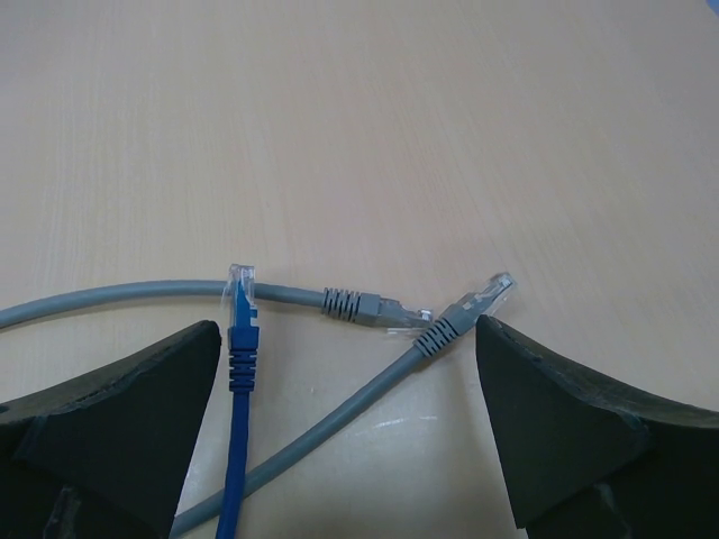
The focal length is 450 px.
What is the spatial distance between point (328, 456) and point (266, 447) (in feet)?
0.071

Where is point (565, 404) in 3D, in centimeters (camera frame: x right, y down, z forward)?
(3.9, 2.6, 8.5)

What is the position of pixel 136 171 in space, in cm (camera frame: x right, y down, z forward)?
(-10.4, -4.7, 20.3)

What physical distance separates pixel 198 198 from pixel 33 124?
9.6cm

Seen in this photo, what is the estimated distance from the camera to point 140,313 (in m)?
0.172

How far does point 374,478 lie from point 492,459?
42 mm

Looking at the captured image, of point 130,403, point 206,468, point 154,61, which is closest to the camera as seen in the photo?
point 130,403

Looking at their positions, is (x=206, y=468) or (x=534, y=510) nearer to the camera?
(x=534, y=510)

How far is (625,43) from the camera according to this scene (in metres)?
0.258

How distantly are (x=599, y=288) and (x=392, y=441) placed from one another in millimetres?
108

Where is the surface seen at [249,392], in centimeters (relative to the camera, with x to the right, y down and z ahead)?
(-4.0, 4.3, 16.0)

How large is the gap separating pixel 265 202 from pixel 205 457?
0.106 metres

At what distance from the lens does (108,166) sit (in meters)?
0.203

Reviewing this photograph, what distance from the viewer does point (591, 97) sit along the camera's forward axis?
237 millimetres

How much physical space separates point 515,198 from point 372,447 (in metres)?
0.127

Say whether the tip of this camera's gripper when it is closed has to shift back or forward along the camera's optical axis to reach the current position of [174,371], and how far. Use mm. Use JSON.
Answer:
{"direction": "back", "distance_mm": 34}

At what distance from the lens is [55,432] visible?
71 millimetres

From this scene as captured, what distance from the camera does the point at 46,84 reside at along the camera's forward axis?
225mm

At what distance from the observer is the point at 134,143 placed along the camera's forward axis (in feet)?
0.689

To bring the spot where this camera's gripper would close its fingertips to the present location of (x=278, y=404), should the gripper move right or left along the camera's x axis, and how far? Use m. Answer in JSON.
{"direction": "left", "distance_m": 0.025}

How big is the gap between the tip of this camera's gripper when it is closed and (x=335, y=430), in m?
0.036

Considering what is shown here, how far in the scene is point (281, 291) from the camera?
0.173 meters

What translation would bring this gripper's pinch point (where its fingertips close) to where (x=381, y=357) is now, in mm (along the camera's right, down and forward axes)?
(13, 13, 19)

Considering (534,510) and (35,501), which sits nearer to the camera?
(35,501)

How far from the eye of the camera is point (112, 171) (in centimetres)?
20.2

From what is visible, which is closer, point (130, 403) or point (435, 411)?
point (130, 403)

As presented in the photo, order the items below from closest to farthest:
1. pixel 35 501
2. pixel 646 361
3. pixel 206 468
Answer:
pixel 35 501, pixel 206 468, pixel 646 361
